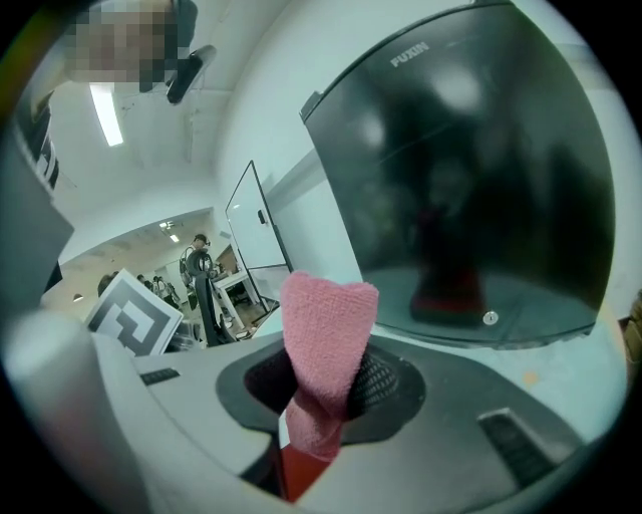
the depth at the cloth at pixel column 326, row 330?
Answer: Its depth is about 0.061 m.
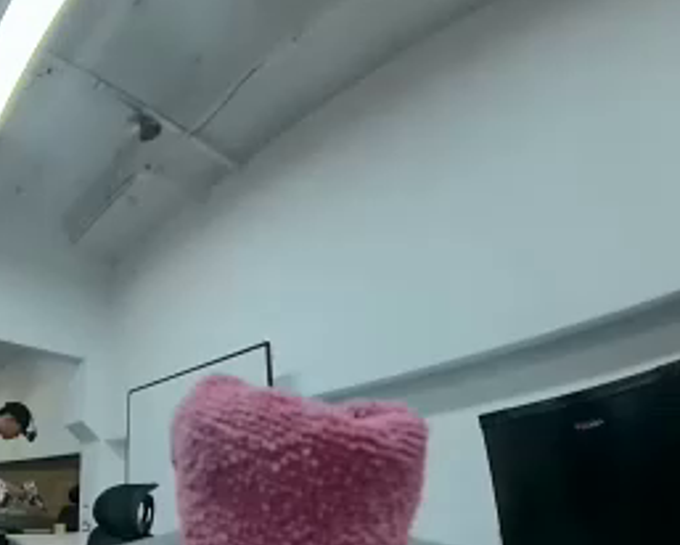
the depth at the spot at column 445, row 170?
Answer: Its depth is about 1.597 m.
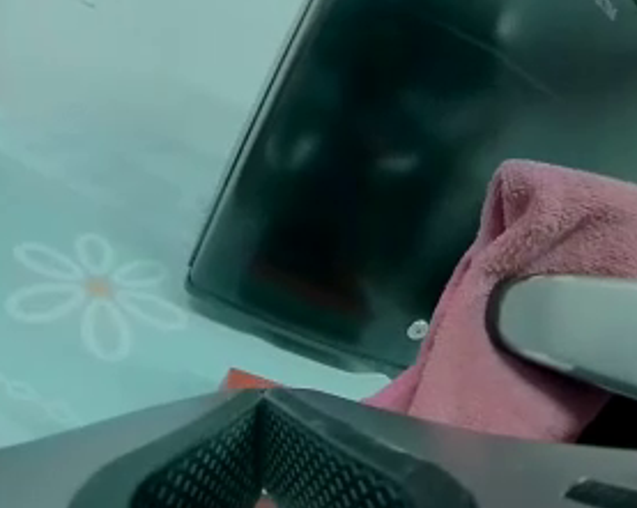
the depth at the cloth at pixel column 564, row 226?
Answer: Its depth is about 0.091 m.
